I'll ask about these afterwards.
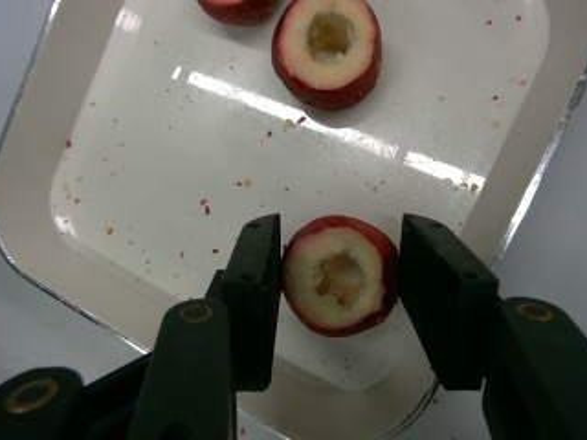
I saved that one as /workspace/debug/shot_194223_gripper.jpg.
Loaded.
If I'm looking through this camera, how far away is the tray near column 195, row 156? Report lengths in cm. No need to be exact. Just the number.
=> 13
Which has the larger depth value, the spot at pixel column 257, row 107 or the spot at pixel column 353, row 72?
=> spot at pixel column 257, row 107
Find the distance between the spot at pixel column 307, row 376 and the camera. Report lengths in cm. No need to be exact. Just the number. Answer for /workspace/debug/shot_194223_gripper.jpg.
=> 12
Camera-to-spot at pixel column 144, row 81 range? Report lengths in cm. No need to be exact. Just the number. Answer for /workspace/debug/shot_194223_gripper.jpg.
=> 14
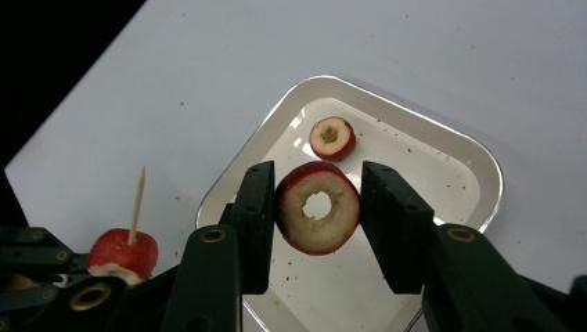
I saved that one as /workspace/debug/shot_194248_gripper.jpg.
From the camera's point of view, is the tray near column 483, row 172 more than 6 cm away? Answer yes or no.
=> yes
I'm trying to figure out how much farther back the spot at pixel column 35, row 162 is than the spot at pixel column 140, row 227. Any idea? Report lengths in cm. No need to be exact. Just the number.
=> 12
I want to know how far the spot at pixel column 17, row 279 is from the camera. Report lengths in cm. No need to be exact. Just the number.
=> 18
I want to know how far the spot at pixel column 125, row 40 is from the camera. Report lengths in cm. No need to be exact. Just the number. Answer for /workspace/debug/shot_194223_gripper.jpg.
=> 14
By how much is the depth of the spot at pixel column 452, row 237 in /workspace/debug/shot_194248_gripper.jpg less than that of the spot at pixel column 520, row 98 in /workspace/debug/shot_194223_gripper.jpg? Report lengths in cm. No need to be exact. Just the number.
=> 4
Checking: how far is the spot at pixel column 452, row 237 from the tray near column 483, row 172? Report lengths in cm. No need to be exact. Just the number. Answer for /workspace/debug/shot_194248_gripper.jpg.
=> 11
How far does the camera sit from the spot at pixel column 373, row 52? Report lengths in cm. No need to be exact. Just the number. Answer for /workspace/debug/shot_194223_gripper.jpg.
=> 10
